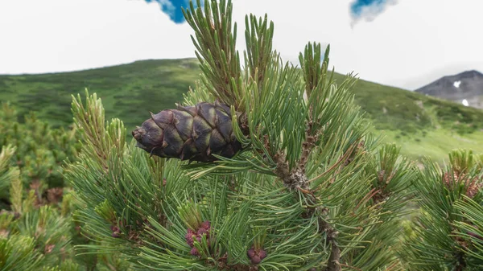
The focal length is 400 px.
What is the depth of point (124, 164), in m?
0.238
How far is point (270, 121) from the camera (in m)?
0.186
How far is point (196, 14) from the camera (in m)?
0.176
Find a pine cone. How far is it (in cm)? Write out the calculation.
Pixel: (189, 133)
Opposite edges: (133, 135), (233, 131)
Span in the image = sqrt((233 - 133)^2 + (135 - 131)^2) = 100 px
True span: about 4.4 cm
Depth = focal length * true span / span in the image = 400 * 4.4 / 100 = 17.6 cm
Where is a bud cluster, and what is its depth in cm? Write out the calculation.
Pixel: (197, 236)
Opposite edges: (191, 253), (208, 220)
Span in the image = sqrt((208 - 191)^2 + (253 - 220)^2) = 37 px
True span: about 2.0 cm
Depth = focal length * true span / span in the image = 400 * 2.0 / 37 = 21.6 cm
